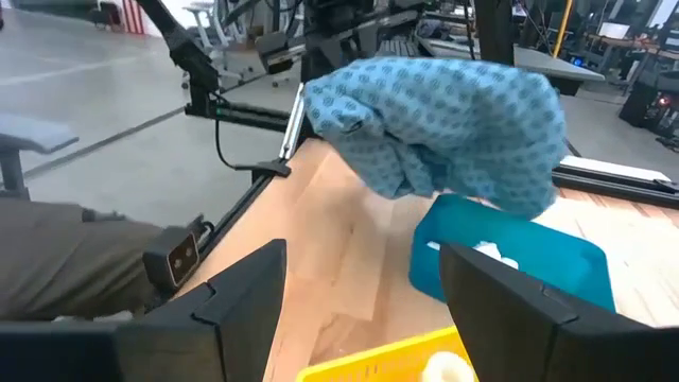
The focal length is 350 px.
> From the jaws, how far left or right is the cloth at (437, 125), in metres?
right by 0.078
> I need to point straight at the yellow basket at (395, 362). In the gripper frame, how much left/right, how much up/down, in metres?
right by 0.033 / down by 0.154
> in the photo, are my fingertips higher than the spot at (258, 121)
no
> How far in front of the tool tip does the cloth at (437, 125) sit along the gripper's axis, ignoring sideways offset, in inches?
8.3
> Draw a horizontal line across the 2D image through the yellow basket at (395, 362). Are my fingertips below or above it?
above
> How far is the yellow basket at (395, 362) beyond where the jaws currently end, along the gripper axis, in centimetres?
10.1
